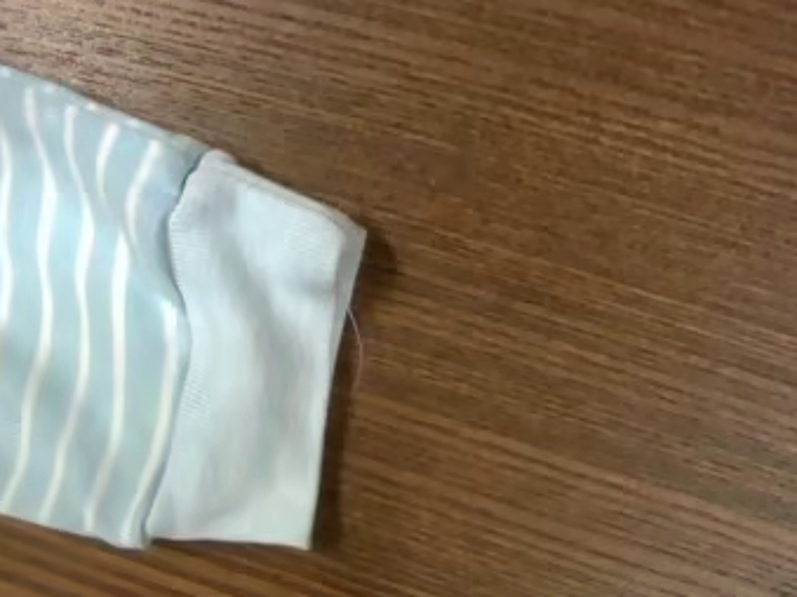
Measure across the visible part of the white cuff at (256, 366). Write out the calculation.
Physical size ≈ 7.2 cm
Opposite edges: (244, 542), (270, 181)
Size in the image = √((270 − 244)² + (542 − 181)²) = 362 px
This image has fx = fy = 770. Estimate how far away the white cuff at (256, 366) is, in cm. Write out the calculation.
Depth = focal length × physical size / size in the image = 770 × 7.2 / 362 = 15.3 cm
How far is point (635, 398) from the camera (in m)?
0.14
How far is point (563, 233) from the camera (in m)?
0.14
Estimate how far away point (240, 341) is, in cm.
14.9
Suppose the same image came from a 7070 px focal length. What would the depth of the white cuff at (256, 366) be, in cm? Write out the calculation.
Depth = focal length × physical size / size in the image = 7070 × 7.2 / 362 = 140.6 cm
